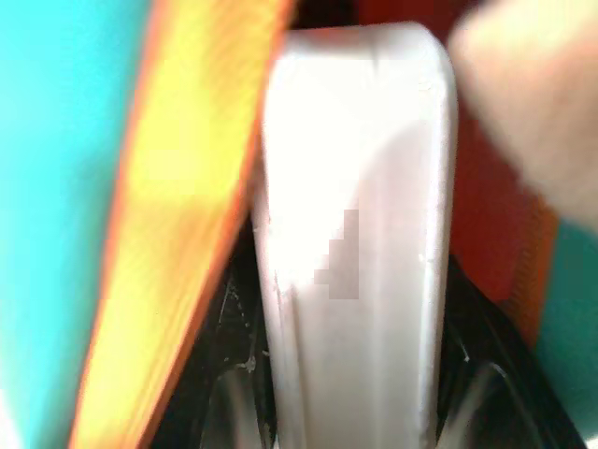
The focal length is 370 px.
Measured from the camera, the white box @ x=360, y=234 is 6 cm away.
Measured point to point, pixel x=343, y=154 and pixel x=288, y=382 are 4 cm apart.
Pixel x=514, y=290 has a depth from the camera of 7 cm.
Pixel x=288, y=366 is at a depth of 6 cm.
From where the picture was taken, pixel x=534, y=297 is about 7 cm away.
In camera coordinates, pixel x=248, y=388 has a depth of 6 cm.
